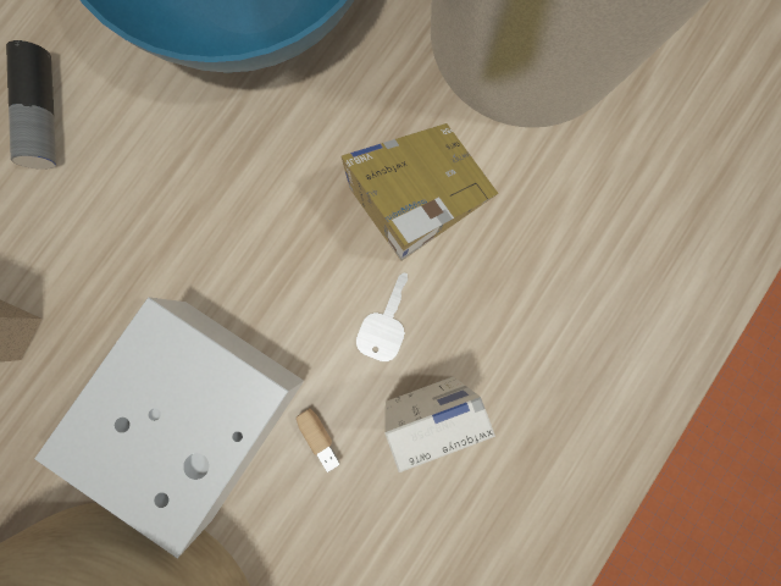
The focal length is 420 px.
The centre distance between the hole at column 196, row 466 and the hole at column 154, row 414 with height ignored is 33 mm.
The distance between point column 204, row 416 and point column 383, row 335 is 105 mm.
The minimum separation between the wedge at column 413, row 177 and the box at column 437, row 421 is 76 mm.
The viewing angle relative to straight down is 5 deg.
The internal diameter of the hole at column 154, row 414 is 6 mm.
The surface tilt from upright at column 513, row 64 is 2 deg.
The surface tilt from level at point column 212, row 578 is 90 deg.
